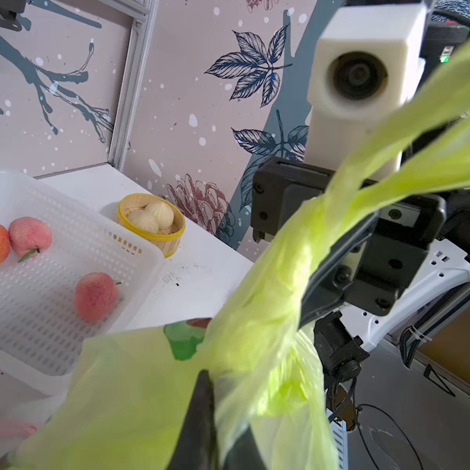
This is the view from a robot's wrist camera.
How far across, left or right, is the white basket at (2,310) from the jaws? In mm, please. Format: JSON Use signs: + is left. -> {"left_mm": 309}
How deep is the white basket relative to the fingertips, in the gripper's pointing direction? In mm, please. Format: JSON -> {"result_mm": 236}
